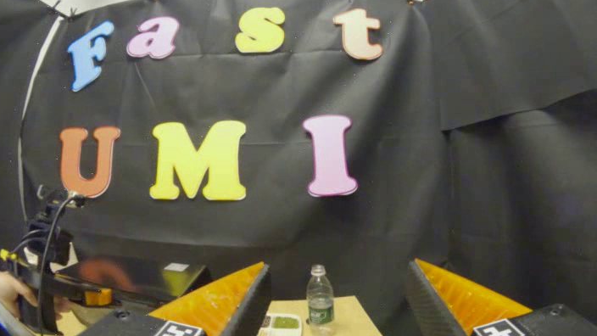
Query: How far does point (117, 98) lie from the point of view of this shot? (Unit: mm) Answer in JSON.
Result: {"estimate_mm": 853}
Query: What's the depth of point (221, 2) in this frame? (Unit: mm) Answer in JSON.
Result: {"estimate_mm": 880}
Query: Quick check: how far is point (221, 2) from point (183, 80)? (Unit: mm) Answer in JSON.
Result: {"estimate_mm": 402}
